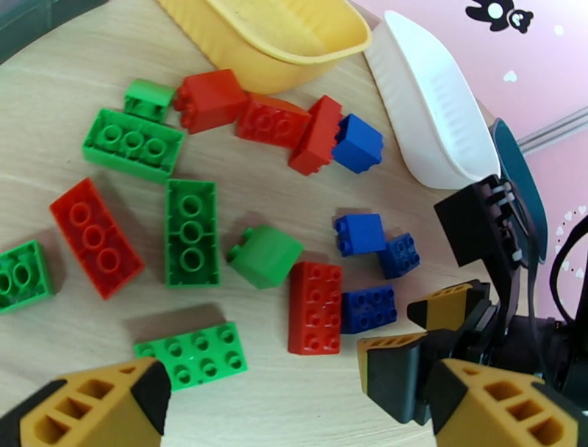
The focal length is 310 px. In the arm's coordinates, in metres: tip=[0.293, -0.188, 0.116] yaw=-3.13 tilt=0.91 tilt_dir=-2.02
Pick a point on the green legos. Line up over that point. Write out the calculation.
Green legos: at (189, 356)
Spot straight below the gripper: (223, 354)
Offset right in the image ≈ -0.020 m
Offset up in the image ≈ -0.002 m
Image right, in the arm's axes = (cos(yaw), sin(yaw)) = (cos(-3.13), sin(-3.13)) = (-1.000, -0.012)
Image up, in the arm's axes = (-sin(yaw), cos(yaw)) = (0.012, -1.000)
Move = offset right * image right + offset up * image up = -0.020 * (-1.000, -0.012) + (-0.002) * (0.012, -1.000) = (0.020, 0.002) m
Target = tip + move = (0.293, -0.188) + (0.020, 0.002) = (0.313, -0.186) m
Length of the move = sqrt(0.020^2 + 0.002^2) = 0.02010 m
Lined up before the move (within 0.02 m)? 0.02010 >= 0.02, so no
